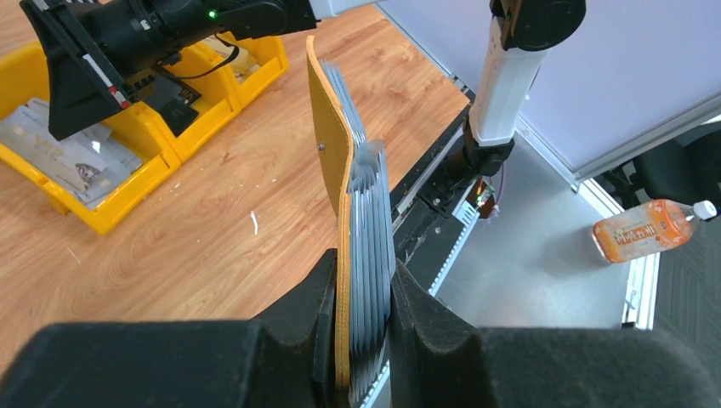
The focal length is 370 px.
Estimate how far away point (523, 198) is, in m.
0.76
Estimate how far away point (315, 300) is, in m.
0.09
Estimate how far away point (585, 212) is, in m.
0.84
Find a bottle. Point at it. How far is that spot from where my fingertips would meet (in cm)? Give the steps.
Where the fingertips would meet: pixel (365, 253), depth ≈ 14.9 cm
Bottle: pixel (654, 227), depth ≈ 69.3 cm
Forward = object depth - fingertip depth = 69.3 - 14.9 = 54.4 cm
Right of the fingertips ≈ 55.0 cm
Down from the fingertips ≈ 1.9 cm
Straight-line distance = √(forward² + right² + down²) = √(54.4² + 55.0² + 1.9²) = 77.4 cm
